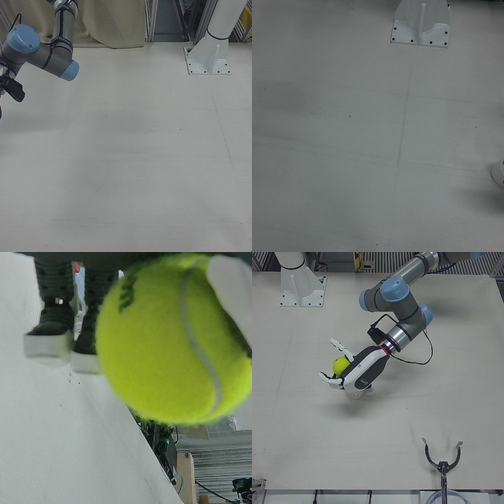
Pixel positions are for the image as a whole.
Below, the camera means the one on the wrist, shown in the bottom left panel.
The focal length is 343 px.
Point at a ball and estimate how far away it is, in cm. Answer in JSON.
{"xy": [175, 338], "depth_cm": 9.6}
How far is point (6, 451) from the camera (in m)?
0.432
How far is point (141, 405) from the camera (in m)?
0.107
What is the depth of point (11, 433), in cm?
44.6
